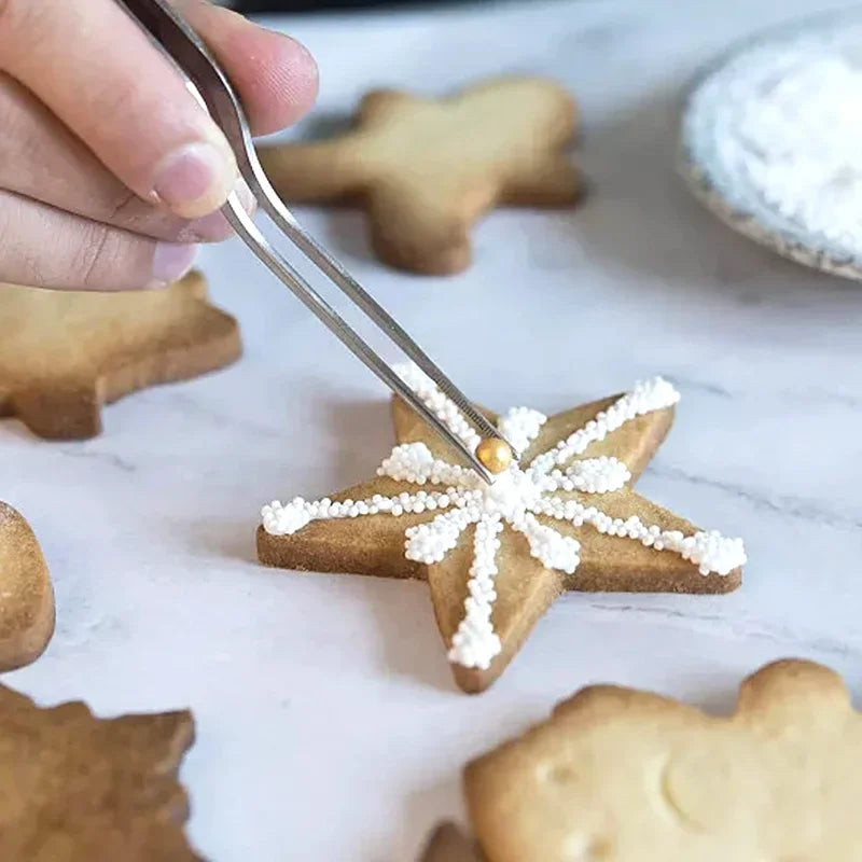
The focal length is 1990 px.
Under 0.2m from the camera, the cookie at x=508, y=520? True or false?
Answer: False
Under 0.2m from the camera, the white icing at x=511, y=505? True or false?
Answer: False
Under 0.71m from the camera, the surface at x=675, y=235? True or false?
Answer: True
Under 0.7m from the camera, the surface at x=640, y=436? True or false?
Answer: True
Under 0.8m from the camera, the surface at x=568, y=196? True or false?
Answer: True
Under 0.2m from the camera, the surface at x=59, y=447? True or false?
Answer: False
